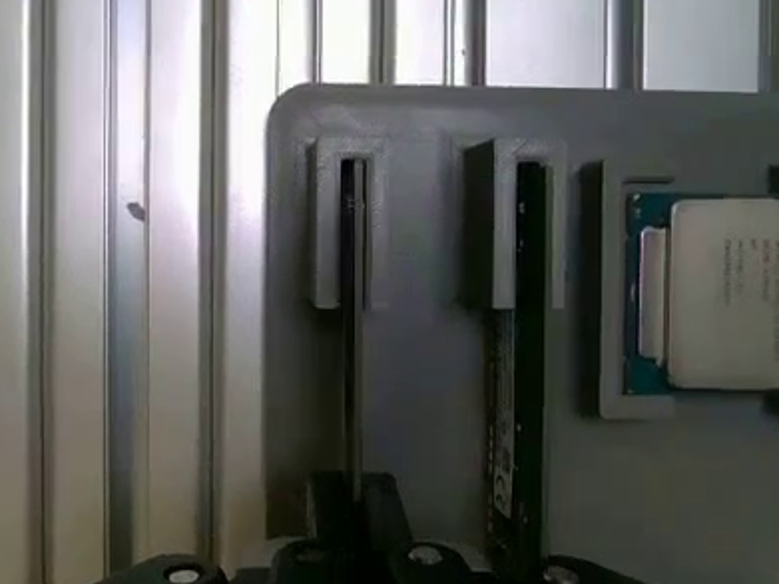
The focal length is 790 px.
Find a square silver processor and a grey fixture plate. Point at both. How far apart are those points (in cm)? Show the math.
Square silver processor: pixel (752, 276), depth ≈ 17.1 cm
Grey fixture plate: pixel (768, 517), depth ≈ 18.6 cm
Gap in the image plane ≈ 6.0 cm
Depth gap = 18.6 − 17.1 = 1.5 cm
Distance = √(gap in the image plane² + depth gap²) = √(6.0² + 1.5²) = 6.2 cm
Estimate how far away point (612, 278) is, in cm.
17.2
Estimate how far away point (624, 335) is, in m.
0.174
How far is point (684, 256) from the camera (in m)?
0.170
